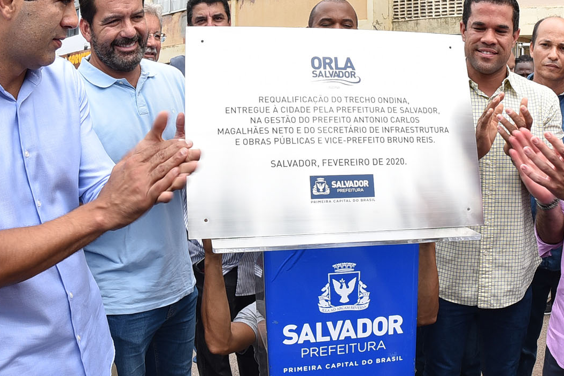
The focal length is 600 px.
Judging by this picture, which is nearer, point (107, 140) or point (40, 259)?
point (40, 259)

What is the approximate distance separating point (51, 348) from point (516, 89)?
2242 mm

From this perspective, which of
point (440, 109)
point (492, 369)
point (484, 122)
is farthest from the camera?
point (492, 369)

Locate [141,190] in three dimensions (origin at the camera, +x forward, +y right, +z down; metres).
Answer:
(1.59, -0.36, 0.00)

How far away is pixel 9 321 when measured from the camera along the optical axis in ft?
5.54

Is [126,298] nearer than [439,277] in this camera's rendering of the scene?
Yes

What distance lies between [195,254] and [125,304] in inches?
39.3

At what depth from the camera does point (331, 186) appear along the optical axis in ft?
5.79

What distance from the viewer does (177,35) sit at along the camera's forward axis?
17.2 m

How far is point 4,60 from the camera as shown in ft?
5.68

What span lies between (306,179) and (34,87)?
33.7 inches

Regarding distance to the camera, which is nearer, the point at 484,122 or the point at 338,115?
the point at 338,115

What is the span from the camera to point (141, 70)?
2.65 m

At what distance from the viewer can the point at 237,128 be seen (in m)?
1.72

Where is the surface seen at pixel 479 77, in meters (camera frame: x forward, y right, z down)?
(2.82, 0.95, -0.53)

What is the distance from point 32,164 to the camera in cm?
175

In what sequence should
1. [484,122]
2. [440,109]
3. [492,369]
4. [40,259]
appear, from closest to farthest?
[40,259]
[440,109]
[484,122]
[492,369]

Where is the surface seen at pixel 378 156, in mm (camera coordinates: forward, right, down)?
(1804, 292, -94)

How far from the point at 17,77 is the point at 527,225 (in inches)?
85.8

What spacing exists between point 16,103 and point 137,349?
1.09 meters

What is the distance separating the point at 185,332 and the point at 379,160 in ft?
4.20

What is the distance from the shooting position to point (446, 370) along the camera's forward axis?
2.72 metres

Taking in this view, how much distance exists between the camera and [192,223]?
1.67 m
